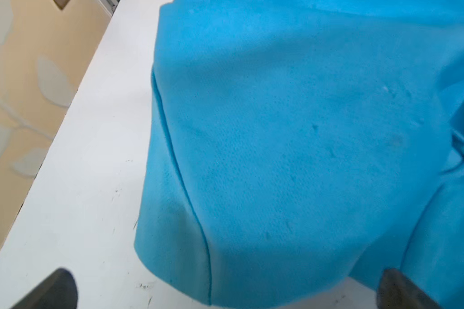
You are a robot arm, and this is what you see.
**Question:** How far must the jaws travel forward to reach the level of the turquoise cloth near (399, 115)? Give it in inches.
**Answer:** 1.8 in

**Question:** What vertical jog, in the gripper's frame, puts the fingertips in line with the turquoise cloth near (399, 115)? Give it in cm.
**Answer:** up: 3.2 cm

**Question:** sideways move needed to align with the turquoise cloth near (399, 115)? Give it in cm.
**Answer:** right: 7.0 cm

